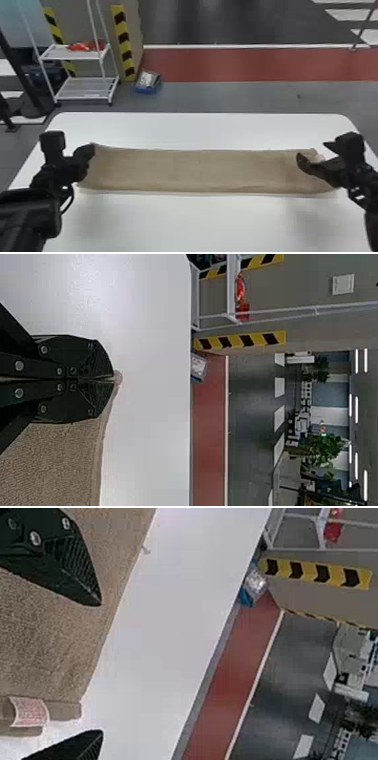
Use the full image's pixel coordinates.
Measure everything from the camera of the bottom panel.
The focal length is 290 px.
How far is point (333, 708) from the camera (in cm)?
964.9
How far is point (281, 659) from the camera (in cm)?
345.1
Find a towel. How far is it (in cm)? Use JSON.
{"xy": [45, 634], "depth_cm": 21.6}
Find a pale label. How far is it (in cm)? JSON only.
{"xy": [29, 712], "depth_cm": 20.8}
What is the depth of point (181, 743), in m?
2.039
